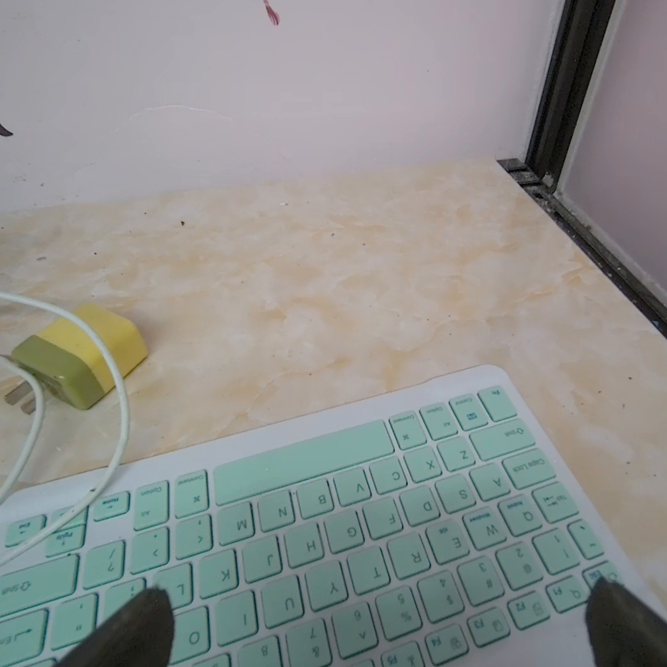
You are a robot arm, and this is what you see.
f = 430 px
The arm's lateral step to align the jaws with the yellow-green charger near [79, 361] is 0.155 m to the left.
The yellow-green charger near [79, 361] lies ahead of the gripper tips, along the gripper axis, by 0.134 m.
